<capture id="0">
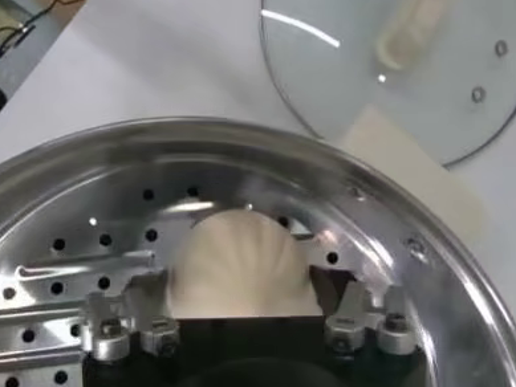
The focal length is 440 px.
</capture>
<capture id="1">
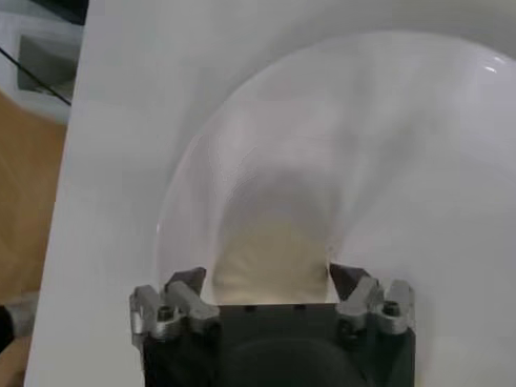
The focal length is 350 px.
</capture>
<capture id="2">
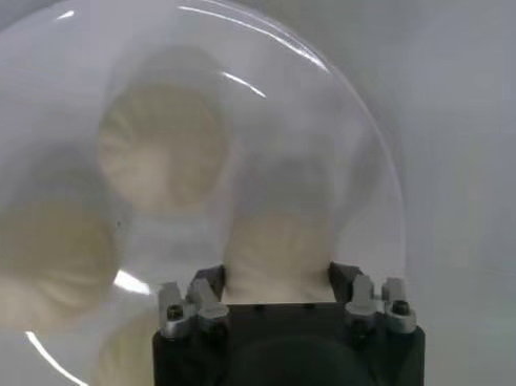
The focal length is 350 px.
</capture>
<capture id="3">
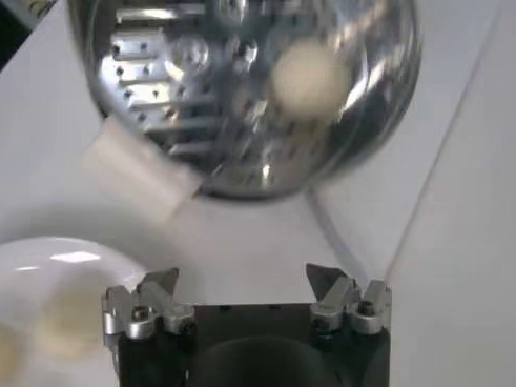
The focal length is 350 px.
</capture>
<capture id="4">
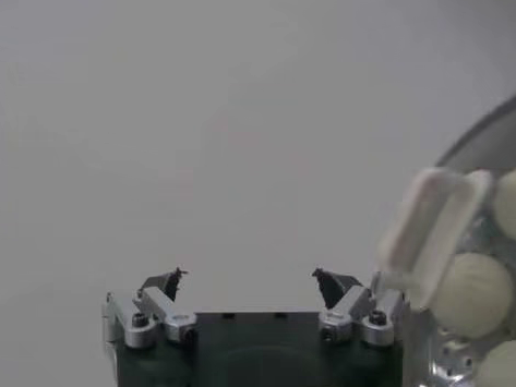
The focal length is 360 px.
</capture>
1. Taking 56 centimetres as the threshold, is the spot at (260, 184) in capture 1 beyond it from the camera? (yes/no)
No.
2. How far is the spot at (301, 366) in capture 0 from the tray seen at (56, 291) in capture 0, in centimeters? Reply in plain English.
Estimated: 14.7 centimetres.
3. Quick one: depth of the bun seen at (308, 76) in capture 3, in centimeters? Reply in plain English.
The camera is 32.4 centimetres from the bun seen at (308, 76) in capture 3.
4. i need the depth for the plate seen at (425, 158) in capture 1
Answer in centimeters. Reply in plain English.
Roughly 24.9 centimetres from the viewpoint.
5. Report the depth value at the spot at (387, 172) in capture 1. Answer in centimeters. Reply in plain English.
Approximately 25.1 centimetres.
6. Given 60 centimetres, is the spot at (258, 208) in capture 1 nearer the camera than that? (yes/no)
Yes.
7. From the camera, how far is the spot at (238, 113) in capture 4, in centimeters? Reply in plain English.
The depth is 64.3 centimetres.
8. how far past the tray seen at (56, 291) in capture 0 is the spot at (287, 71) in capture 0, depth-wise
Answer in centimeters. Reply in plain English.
That's about 17.3 centimetres.
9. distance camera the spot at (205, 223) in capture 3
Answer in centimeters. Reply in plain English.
Maybe 46.6 centimetres.
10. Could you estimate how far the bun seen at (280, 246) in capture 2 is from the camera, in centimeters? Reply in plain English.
That's 23.6 centimetres.
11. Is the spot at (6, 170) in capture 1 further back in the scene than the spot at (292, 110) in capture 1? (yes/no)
Yes.
